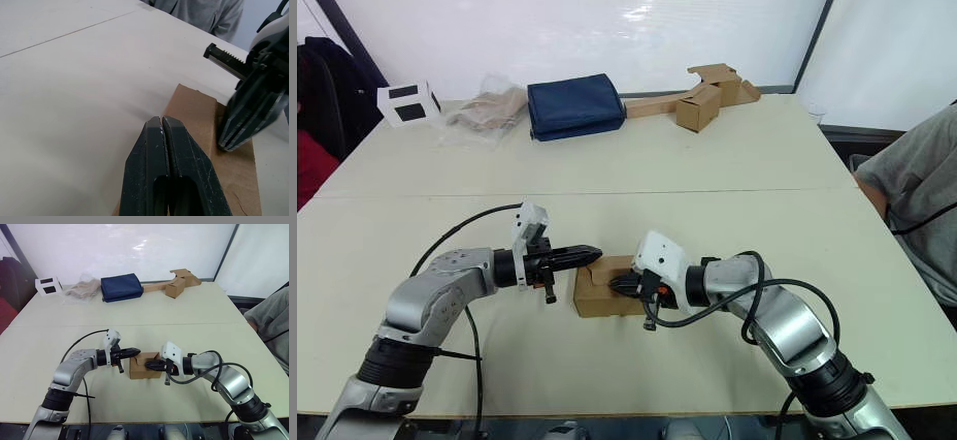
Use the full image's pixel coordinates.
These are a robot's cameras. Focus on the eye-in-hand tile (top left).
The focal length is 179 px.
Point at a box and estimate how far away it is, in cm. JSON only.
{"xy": [194, 112], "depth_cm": 12.2}
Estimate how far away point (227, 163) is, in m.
0.106
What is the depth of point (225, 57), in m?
0.160
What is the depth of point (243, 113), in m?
0.111
